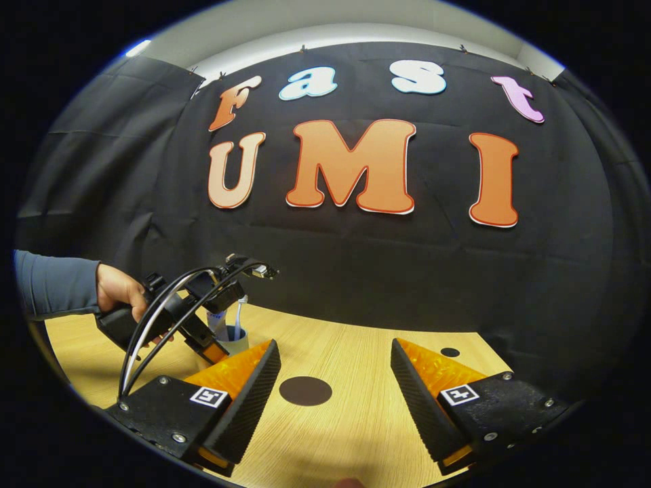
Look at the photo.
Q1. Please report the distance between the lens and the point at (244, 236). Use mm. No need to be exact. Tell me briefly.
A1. About 712mm.

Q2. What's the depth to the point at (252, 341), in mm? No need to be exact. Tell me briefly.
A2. Around 502mm.

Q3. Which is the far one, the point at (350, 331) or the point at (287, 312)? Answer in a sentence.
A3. The point at (287, 312) is the more distant one.

